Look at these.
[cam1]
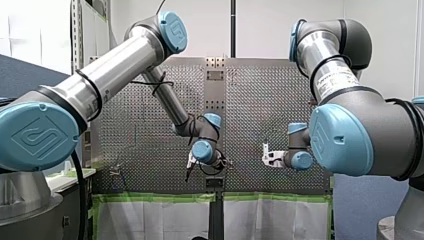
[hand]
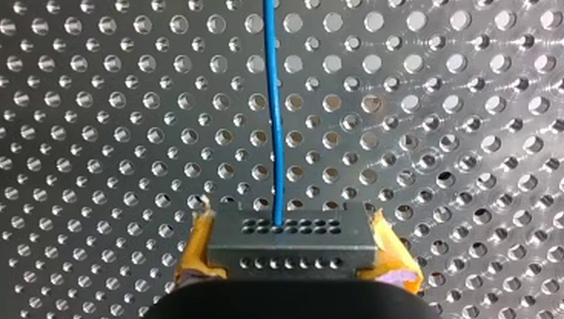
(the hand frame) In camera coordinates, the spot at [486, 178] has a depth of twenty-five centimetres.
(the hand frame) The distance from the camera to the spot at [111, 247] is twenty-nine centimetres.
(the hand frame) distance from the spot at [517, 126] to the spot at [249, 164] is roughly fourteen centimetres
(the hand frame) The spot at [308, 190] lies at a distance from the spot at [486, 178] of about ten centimetres.
